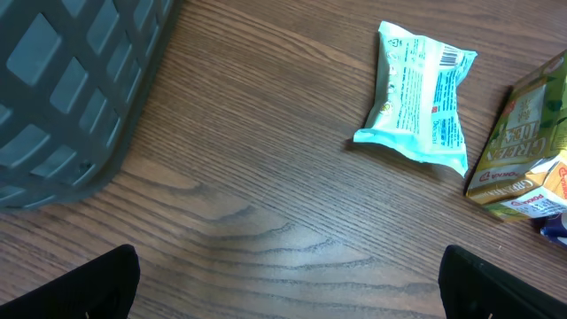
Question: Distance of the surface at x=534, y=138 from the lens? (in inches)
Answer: It's 7.9 in away.

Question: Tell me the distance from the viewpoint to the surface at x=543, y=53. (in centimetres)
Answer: It's 28.9 cm away.

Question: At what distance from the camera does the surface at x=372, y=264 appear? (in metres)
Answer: Close to 0.203 m.

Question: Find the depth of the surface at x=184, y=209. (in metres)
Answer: Somewhere near 0.203 m.

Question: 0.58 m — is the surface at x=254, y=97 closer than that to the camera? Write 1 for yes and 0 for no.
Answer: 1

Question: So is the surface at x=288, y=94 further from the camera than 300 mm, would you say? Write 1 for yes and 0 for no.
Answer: 0

